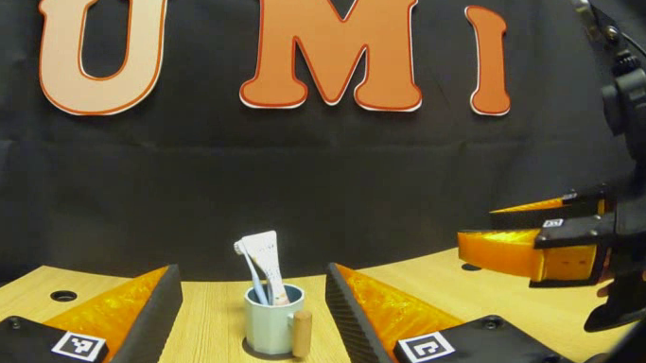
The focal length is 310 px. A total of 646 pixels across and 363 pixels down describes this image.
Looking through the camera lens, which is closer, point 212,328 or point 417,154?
point 212,328

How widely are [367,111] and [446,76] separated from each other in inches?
8.66

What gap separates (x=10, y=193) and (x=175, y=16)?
551 mm

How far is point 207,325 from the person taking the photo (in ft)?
1.417

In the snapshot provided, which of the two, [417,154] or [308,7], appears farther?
[417,154]

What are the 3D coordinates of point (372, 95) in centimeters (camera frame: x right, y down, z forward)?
(9.8, -18.1, 54.8)

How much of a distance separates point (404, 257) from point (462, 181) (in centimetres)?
25.0

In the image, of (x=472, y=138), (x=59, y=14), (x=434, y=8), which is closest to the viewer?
(x=59, y=14)

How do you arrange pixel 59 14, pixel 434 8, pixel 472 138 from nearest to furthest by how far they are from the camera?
pixel 59 14
pixel 434 8
pixel 472 138

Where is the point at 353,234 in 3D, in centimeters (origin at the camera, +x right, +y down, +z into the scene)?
(6.8, 13.1, 64.6)

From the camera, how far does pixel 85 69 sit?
372 mm

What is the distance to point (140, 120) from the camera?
437mm

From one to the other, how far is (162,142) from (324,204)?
1.097 feet

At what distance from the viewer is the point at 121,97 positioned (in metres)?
0.407

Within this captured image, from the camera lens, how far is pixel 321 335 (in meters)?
0.445

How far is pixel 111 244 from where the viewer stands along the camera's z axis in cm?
48.9

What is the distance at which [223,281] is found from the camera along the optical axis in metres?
0.593

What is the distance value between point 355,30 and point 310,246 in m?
0.493

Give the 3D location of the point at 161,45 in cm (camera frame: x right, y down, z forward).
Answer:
(-26.5, -25.7, 40.5)

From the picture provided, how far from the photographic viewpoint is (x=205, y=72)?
1.463 ft

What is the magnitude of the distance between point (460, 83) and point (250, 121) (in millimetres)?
474

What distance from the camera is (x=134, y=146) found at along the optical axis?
450 mm
